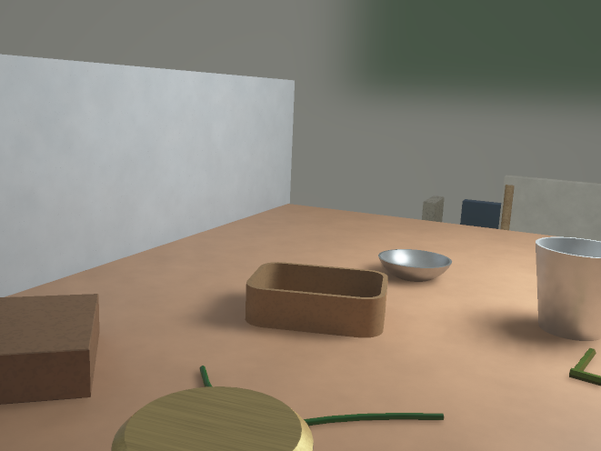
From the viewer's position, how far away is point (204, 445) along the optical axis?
0.642 feet

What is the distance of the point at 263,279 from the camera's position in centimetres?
69.7

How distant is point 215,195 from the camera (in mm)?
1061

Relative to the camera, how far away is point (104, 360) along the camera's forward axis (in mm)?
534

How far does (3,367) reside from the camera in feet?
1.47

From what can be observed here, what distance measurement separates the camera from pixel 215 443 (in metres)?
0.20

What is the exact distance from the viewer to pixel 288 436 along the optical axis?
0.20 meters

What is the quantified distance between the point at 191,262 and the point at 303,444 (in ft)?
2.18

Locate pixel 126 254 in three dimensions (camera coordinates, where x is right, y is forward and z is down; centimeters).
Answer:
(-24.1, 86.4, 4.0)

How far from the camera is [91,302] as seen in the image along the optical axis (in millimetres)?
561

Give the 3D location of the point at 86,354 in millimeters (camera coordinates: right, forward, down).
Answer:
(-159, 462, 96)

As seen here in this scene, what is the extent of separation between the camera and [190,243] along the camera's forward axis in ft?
3.13

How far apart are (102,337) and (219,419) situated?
1.329 feet

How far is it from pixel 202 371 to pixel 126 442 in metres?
0.32

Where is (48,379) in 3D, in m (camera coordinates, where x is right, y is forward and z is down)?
(-0.186, 0.458, 0.114)

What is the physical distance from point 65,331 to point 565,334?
47.6cm
